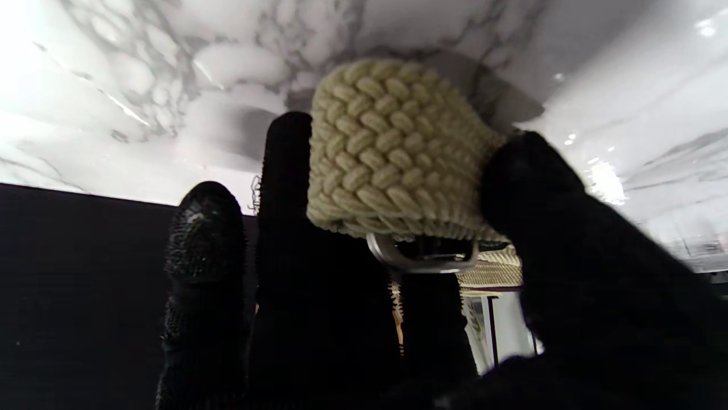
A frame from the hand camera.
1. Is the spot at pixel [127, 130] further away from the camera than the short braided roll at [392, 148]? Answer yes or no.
Yes.
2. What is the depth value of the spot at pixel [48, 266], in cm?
13.1 centimetres or so.
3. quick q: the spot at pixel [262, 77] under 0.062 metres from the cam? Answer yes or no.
No.
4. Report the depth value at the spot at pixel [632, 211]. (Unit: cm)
The spot at pixel [632, 211] sits about 20.1 centimetres away.
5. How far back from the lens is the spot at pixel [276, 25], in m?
I'd say 0.064 metres.
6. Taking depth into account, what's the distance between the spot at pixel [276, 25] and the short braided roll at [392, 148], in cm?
They're about 3.5 centimetres apart.
